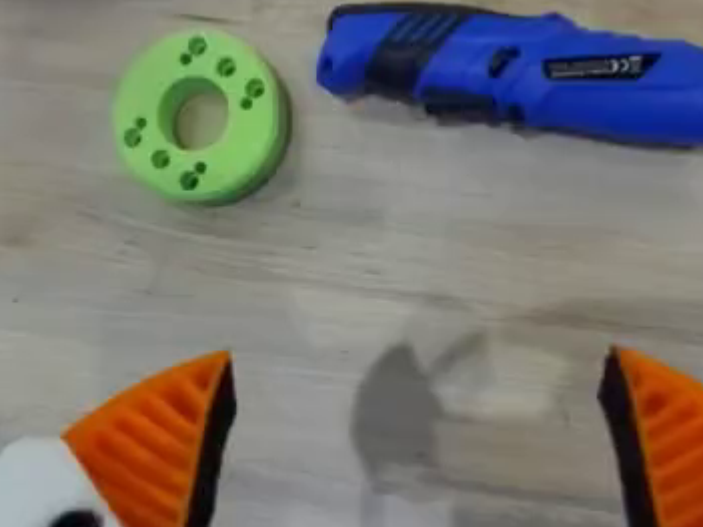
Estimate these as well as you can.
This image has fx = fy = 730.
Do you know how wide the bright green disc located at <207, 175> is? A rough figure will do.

0.09 metres

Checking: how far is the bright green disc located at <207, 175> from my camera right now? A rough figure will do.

0.37 metres

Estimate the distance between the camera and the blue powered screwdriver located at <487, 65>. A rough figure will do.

0.34 metres

